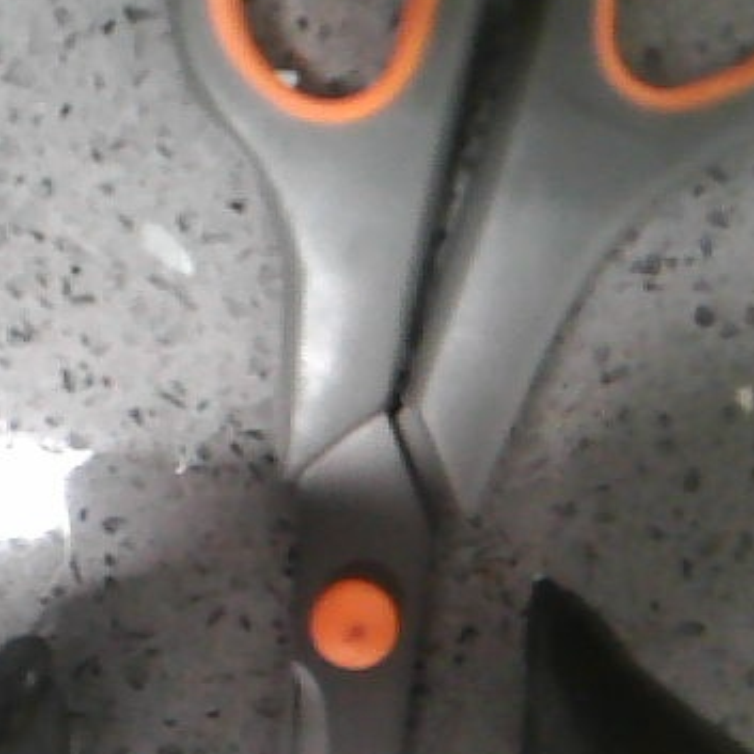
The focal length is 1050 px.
Query: Give the along-axis distance from the fingertip plane to the scissors @ (415,353).
Result: 1 centimetre
Query: left/right + up/down from the gripper axis to the scissors @ (415,353)
Result: right: 1 centimetre, then up: 4 centimetres
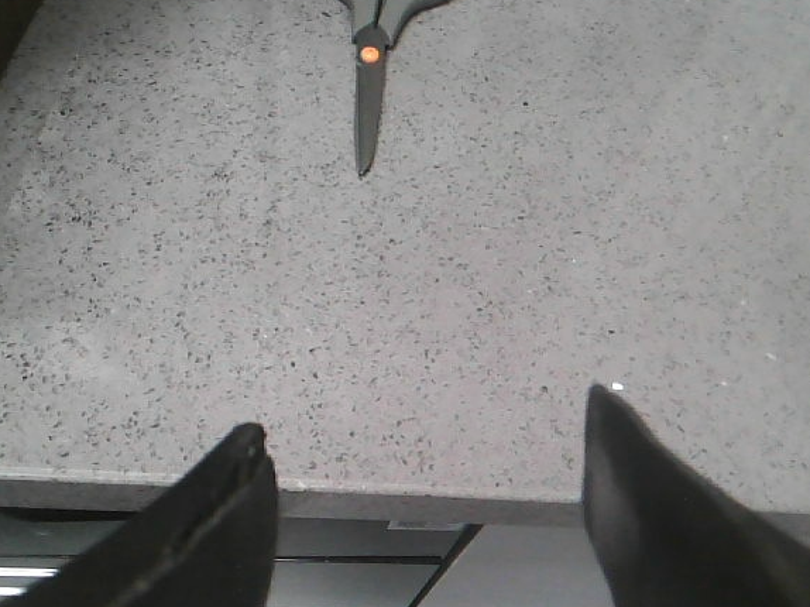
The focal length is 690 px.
Query: Give the along-axis distance from the fingertip plane to the scissors @ (383,4).
Result: 33 centimetres
Query: left/right + up/down from the gripper axis to the scissors @ (383,4)
Result: left: 3 centimetres, then up: 8 centimetres
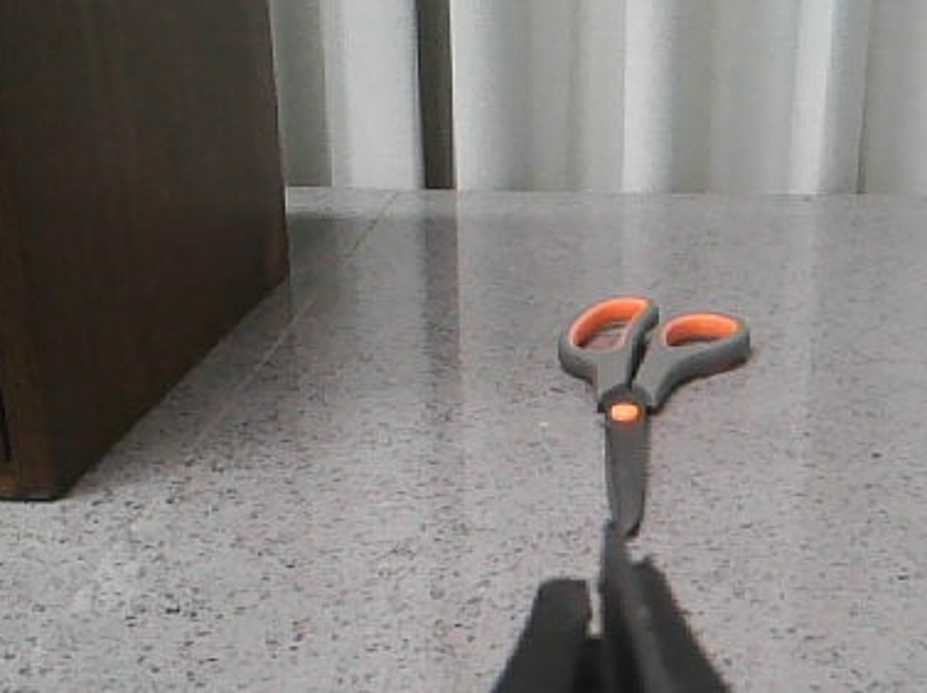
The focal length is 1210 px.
Query: Give the along-axis distance from the fingertip plane to the scissors @ (633,362).
Result: 35 centimetres
